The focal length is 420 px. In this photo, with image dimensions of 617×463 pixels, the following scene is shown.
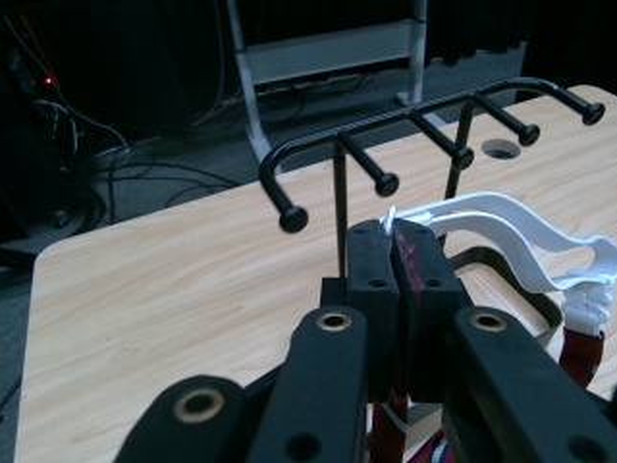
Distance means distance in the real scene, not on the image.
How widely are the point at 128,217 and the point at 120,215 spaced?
3.4cm

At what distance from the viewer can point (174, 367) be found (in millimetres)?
347

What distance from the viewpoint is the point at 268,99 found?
82.52 inches

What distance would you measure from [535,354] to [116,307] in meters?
0.40

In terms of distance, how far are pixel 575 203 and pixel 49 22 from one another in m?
1.85

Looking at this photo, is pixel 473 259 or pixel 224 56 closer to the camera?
pixel 473 259

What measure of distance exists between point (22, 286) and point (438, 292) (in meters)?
1.50

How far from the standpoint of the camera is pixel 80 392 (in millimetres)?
340

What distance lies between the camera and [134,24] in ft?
4.68

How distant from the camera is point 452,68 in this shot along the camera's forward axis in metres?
2.22

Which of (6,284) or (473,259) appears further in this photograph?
(6,284)

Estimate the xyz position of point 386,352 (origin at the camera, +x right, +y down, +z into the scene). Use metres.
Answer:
(0.015, 0.023, 0.080)

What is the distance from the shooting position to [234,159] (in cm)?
172.8

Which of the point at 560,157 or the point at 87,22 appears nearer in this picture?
the point at 560,157

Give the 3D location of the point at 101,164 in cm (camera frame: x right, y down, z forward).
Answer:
(-83.9, -27.1, 178.2)

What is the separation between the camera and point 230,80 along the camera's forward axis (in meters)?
1.93

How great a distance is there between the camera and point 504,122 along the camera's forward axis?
8.75 inches
